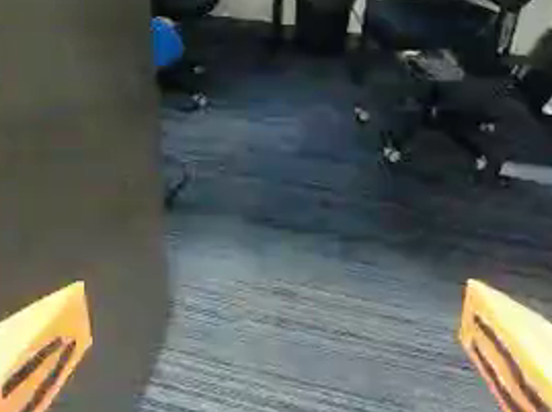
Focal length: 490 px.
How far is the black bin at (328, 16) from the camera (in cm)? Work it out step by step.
Actual span ~ 31.6 cm
Edges: (296, 16), (349, 16)
Apparent span = 349 - 296 = 53 px
Distance from the camera = focal length * actual span / apparent span = 490 * 31.6 / 53 = 292.2 cm
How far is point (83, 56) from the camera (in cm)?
61.4
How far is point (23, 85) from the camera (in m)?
0.496
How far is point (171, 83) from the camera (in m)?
2.498
